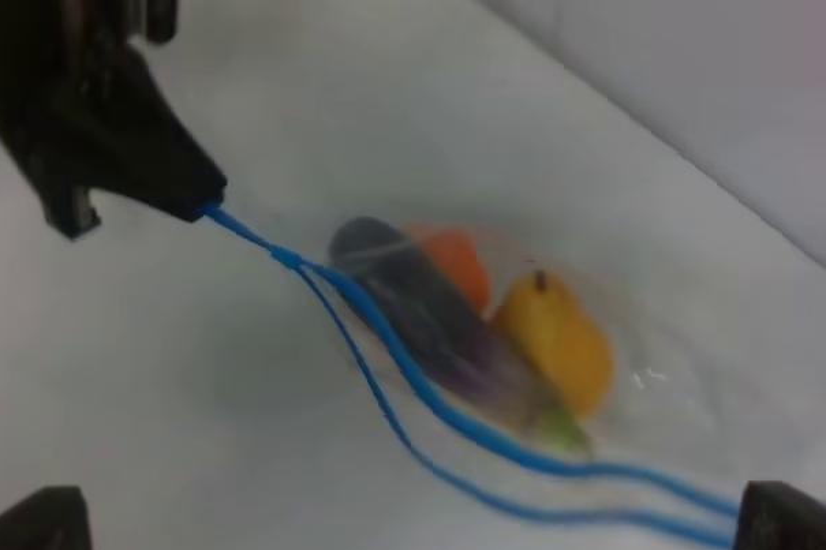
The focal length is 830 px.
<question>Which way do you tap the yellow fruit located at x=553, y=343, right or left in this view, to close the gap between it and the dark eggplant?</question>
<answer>Left</answer>
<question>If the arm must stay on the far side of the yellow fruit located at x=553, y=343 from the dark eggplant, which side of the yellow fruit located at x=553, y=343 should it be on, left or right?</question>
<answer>Right</answer>
